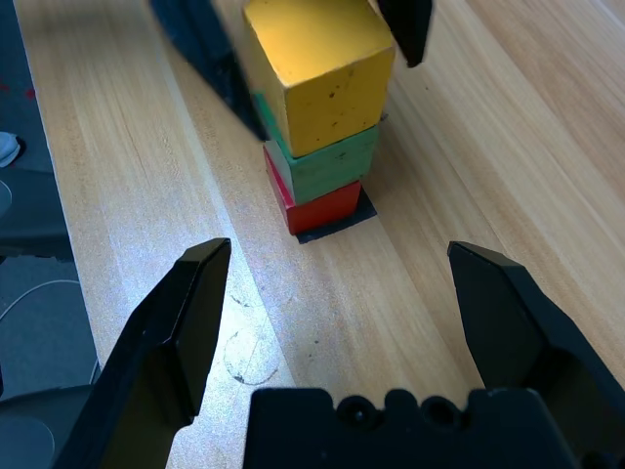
hey which is further back, the green block at (327, 165) or the surface at (172, 177)
Answer: the surface at (172, 177)
Camera-to-surface at (459, 215) range, in cm?
Answer: about 22.5 centimetres
need distance the red block at (327, 206) to the green block at (327, 165)
Answer in cm.
Answer: about 4.2 centimetres
How much distance separates the camera from the surface at (204, 17), in cm?
Answer: about 10.6 centimetres
